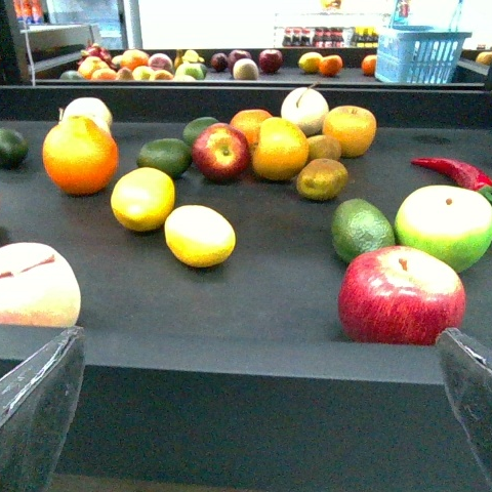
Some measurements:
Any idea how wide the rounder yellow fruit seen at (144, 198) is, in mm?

I'd say 71 millimeters.

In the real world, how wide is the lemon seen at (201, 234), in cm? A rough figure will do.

About 7 centimeters across.

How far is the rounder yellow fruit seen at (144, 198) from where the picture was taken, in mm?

Estimated at 444 millimeters.

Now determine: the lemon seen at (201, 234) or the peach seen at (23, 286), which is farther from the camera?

The farther one is the lemon.

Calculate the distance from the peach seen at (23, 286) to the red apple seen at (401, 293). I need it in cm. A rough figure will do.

About 25 centimeters.

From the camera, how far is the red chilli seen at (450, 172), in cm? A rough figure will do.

Close to 60 centimeters.

